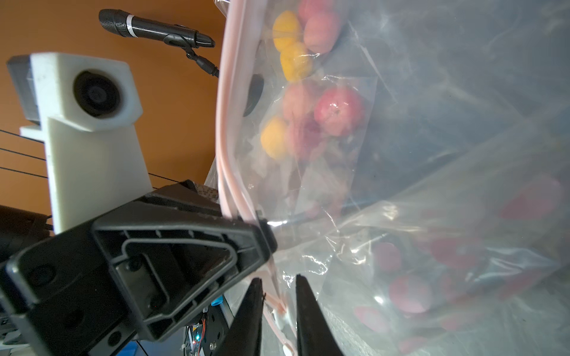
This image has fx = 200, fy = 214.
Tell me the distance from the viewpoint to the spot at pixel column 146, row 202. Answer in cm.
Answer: 11.2 centimetres.
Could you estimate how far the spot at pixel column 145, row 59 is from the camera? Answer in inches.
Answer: 20.2 inches.
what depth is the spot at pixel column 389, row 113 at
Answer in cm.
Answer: 24.9 centimetres.
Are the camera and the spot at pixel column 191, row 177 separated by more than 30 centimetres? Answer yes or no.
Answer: Yes.
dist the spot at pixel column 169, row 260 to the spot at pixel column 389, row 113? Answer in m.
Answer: 0.267 metres.
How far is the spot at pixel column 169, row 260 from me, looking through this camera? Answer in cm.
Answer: 10.5 centimetres.
